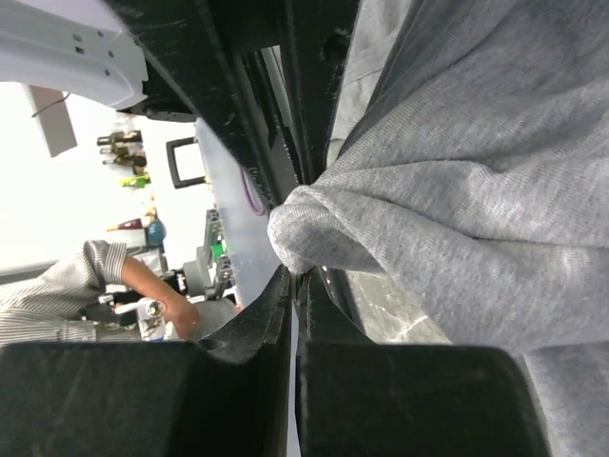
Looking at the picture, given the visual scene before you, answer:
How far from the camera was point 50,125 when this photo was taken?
860 millimetres

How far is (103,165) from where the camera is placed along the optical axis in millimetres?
2561

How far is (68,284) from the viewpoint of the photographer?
103.4cm

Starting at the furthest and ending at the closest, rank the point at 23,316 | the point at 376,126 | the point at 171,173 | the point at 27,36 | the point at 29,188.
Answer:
the point at 29,188, the point at 171,173, the point at 23,316, the point at 27,36, the point at 376,126

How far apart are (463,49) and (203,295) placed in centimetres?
105.5

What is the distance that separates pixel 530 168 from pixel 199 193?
6.329 ft

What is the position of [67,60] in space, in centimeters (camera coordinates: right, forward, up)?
(-20.6, 31.2, 14.0)

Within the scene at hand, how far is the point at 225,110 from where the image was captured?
0.110 meters

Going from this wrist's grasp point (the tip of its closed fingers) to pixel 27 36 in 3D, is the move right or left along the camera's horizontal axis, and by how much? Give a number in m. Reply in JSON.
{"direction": "left", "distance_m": 0.213}

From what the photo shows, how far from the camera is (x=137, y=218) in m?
2.560

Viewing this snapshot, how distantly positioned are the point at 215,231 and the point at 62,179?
212.2 centimetres

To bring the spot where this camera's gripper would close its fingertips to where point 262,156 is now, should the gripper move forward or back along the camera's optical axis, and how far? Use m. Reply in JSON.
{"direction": "back", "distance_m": 0.021}

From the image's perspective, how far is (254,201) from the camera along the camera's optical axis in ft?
1.778

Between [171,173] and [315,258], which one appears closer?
[315,258]

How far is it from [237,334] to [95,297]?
45.65 inches

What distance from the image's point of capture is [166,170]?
7.563ft

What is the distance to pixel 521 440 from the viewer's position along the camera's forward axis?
0.095 ft

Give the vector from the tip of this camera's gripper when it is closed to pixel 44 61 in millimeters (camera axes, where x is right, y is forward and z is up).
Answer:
(-211, 150, 152)

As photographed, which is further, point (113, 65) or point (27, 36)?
point (113, 65)

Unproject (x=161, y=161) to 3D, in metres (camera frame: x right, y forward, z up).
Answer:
(-0.963, 2.386, 0.416)

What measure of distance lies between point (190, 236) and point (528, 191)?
6.896 feet

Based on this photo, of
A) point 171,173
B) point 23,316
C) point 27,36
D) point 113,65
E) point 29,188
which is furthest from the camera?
point 29,188

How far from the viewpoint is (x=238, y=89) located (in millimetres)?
106

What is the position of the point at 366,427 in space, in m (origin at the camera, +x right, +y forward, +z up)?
(0.004, 0.030, -0.016)

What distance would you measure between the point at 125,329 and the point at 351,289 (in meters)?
0.887

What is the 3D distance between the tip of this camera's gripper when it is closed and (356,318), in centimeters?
18.5

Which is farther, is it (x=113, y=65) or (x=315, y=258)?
(x=113, y=65)
